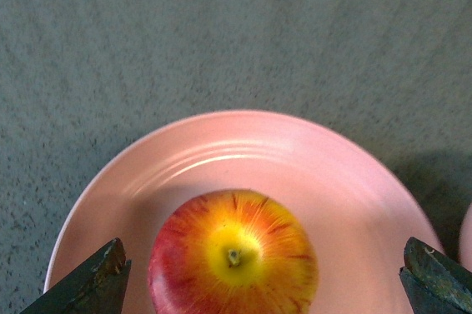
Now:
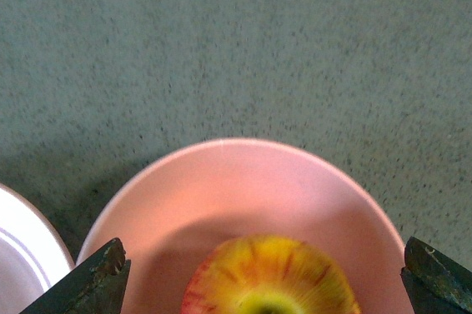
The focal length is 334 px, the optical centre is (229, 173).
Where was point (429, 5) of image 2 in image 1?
out of view
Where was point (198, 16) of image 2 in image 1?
[447, 45]
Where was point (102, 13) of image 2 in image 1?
[366, 30]
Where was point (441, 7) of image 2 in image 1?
out of view
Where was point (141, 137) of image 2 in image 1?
[416, 134]
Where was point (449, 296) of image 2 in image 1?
on the gripper
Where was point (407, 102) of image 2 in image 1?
out of view
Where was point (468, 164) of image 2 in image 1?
out of view
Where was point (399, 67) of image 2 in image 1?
out of view
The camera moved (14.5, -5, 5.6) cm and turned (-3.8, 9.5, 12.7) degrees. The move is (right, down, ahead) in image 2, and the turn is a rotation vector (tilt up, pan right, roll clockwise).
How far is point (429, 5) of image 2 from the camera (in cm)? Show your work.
Same point in image 1: out of view, so can't triangulate
Estimated depth ≈ 31.0 cm
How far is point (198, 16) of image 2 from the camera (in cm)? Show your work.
Same point in image 1: (447, 45)
Lens distortion: small
Corrected for the turn = (447, 45) rotated by (3.8, -9.5, -12.7) degrees = (348, -7)
Shift in x = 348 − 198 = 150 px
Pixels from centre = 348 − 229 = 119 px
Depth = (focal length × move right − pixels from centre × move ahead) ÷ shift = (334 × 14.5 − 119 × 5.6) ÷ 150 = (4843 − 666.4) ÷ 150 = 4176.6 ÷ 150 = 27.8 cm
